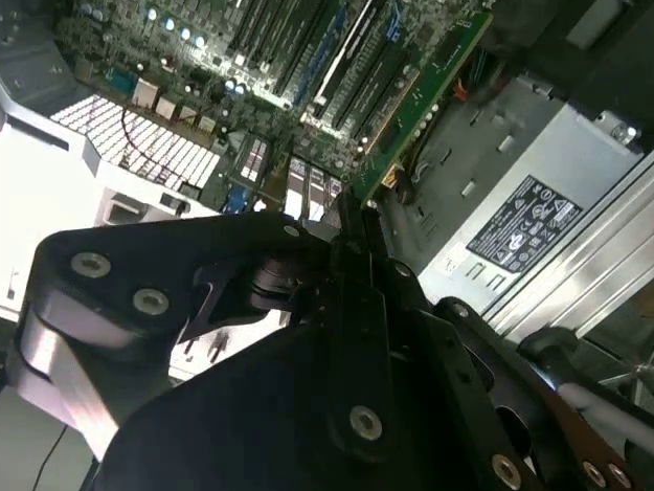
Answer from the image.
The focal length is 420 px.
Judging by eye, the spot at (542, 202) is 10.7 in from the camera.
From where the picture was taken, the spot at (320, 320) is about 3.7 in away.
Looking through the camera, the spot at (528, 416) is about 3.9 in away.
The spot at (354, 50) appears at a camera distance of 11.4 in.
Seen from the camera, the spot at (225, 109) lies at a depth of 14.9 in.
Measured in 3D, the distance from the spot at (354, 50) to the spot at (354, 222) is 7.7 in.
